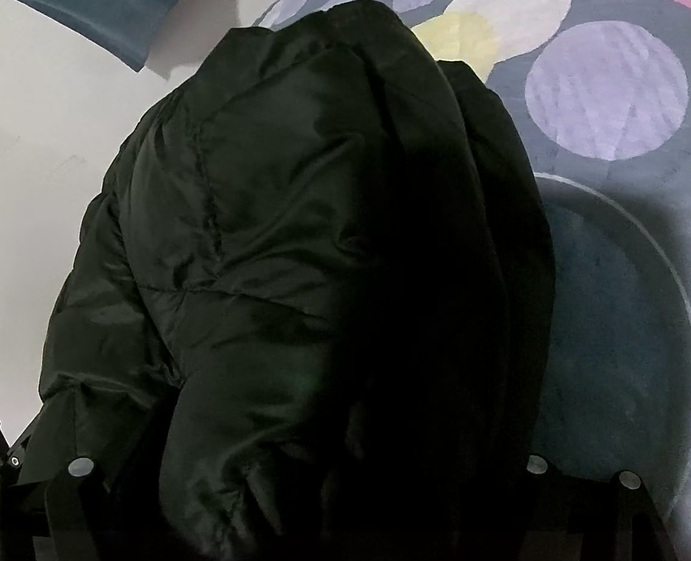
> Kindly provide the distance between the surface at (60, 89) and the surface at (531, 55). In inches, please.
45.3 in
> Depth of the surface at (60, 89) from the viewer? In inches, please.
28.0 in
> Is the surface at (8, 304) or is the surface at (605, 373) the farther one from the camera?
The surface at (8, 304)
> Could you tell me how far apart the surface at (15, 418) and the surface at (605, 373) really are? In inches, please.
49.8 in
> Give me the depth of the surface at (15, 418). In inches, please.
27.6 in
